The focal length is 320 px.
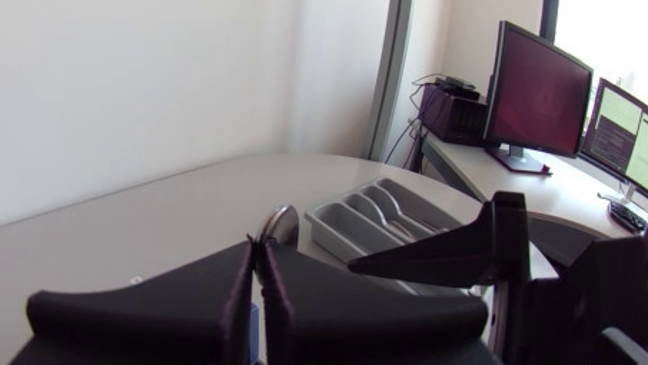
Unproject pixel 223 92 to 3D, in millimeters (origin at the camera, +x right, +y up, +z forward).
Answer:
(-242, 222, 747)

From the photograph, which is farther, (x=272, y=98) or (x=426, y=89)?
(x=426, y=89)

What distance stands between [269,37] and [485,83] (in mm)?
1629

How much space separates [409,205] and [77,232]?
70.0 centimetres

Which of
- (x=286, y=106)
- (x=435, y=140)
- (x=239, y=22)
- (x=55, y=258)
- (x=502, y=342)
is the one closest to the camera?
(x=502, y=342)

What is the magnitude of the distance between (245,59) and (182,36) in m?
0.195

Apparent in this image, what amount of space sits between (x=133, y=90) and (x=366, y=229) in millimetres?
537

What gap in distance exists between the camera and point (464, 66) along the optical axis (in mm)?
1937

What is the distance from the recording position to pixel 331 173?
0.877 m

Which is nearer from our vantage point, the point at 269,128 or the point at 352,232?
the point at 352,232

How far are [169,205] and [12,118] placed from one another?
0.369 meters

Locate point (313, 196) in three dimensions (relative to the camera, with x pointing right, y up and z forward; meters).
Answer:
(-0.023, -0.033, 0.754)

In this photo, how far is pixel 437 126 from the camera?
4.386 feet

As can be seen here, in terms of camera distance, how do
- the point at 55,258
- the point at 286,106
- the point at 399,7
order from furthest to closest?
the point at 286,106, the point at 399,7, the point at 55,258

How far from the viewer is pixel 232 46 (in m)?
0.708

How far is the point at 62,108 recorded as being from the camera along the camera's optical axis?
17.44 inches

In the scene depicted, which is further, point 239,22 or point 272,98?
point 272,98

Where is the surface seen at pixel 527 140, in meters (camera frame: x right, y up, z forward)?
(0.858, 0.151, 1.154)

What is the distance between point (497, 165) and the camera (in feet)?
3.957

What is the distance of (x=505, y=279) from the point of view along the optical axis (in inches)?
5.60

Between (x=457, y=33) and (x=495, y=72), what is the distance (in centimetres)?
108.9

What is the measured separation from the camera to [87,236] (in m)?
0.463

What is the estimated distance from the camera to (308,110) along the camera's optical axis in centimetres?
104.6
